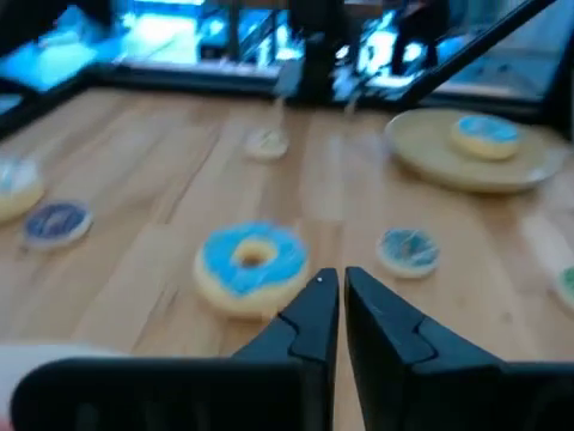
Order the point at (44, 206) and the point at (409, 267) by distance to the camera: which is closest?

The point at (409, 267).

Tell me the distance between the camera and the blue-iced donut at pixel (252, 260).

29.0 cm.

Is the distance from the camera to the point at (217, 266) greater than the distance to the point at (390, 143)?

Nope.

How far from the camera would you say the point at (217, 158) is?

45.6 cm.

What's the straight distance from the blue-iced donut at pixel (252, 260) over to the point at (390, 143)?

26.4 cm.

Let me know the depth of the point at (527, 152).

46.5 cm.

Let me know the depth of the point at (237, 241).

29.3 cm.

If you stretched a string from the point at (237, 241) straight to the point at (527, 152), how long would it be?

39.1 cm.

